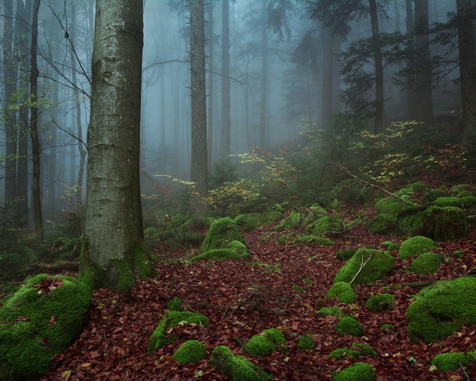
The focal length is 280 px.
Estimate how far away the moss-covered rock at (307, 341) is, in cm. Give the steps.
Opposite edges: (296, 344), (315, 344)
Actual size ≈ 21.6 cm
Size in pixels = 315 - 296 = 19 px
Depth = focal length × actual size / size in pixels = 280 × 21.6 / 19 = 318.3 cm
